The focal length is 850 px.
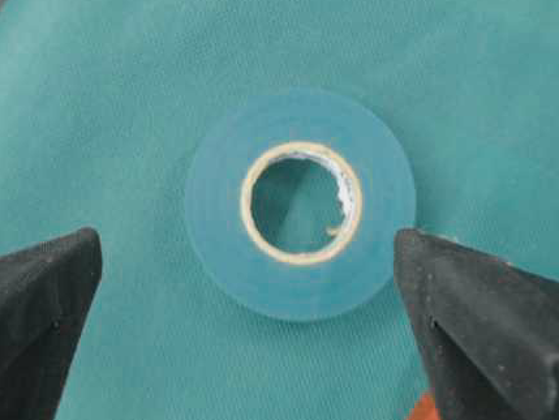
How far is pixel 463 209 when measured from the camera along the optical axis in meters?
0.268

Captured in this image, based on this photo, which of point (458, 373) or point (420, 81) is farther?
point (420, 81)

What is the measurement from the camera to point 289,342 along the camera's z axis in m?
0.263

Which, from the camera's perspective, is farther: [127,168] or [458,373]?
[127,168]

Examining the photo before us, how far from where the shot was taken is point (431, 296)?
13.1cm

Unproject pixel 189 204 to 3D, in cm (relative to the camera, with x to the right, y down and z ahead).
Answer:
(-2.6, -0.2, 24.8)

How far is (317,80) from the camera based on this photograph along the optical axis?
26.5 cm

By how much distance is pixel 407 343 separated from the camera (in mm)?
266

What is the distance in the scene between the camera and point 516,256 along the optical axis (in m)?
0.269

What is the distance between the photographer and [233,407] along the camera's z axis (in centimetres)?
26.1

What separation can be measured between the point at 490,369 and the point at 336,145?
14.9 cm

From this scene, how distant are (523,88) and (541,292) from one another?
0.176 m

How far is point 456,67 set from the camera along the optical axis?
0.269m

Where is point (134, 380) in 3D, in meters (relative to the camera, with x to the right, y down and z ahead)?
(-0.044, 0.052, 0.259)

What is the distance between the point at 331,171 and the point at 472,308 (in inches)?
5.90

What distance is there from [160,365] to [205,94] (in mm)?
85

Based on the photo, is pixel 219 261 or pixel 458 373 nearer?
pixel 458 373

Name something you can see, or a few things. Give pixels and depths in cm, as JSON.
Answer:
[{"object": "green tape roll", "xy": [299, 202], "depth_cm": 26.1}]
